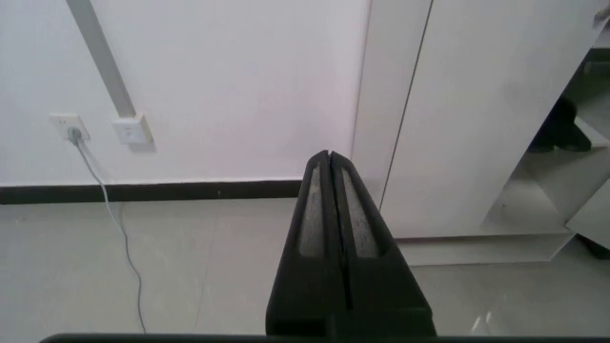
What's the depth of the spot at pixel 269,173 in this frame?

97.5 cm.

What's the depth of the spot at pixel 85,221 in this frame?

94.5 cm.

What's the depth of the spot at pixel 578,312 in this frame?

82.2 cm.

